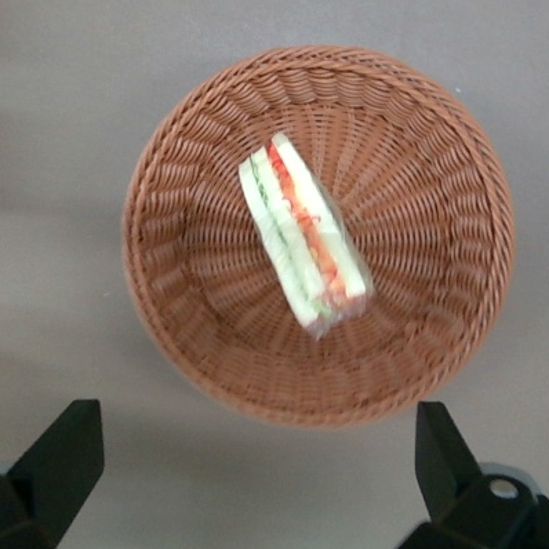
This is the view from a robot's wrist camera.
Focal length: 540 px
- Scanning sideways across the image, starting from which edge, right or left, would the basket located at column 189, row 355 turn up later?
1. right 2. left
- 1
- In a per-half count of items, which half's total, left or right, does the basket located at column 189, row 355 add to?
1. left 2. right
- 1
